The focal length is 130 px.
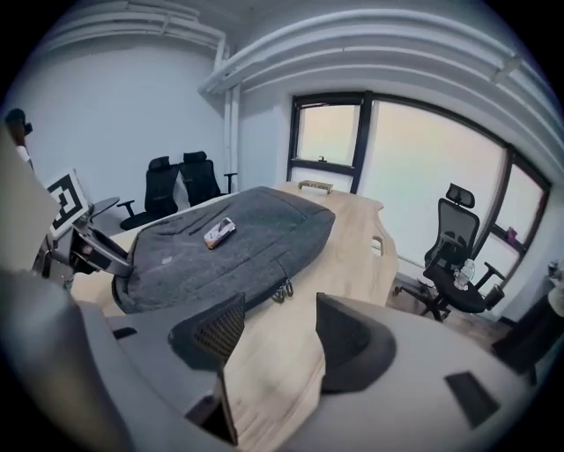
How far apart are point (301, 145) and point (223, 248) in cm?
175.4

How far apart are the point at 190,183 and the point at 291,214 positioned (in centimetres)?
138.1

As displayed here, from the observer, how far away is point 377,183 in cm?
114.4

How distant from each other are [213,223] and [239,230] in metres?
0.08

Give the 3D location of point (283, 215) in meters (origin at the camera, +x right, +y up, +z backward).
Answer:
(0.006, 0.029, -0.274)

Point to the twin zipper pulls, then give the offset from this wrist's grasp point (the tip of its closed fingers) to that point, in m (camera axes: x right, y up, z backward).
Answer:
[283, 289], offset (0.011, -0.035, -0.082)

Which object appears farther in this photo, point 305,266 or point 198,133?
point 198,133

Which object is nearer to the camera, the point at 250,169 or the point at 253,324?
the point at 253,324

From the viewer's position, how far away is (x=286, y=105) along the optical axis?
1.24m

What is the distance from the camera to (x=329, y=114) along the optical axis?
1164 millimetres

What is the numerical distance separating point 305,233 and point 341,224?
0.26 metres

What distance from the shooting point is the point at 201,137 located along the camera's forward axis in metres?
1.49

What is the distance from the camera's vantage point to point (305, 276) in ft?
0.77

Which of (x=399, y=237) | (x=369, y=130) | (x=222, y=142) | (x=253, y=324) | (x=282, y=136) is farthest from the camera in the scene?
(x=222, y=142)

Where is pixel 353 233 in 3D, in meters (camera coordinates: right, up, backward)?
(0.231, -0.012, -0.390)

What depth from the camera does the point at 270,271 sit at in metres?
0.19

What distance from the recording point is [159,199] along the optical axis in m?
1.01

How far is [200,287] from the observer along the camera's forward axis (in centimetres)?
15.8
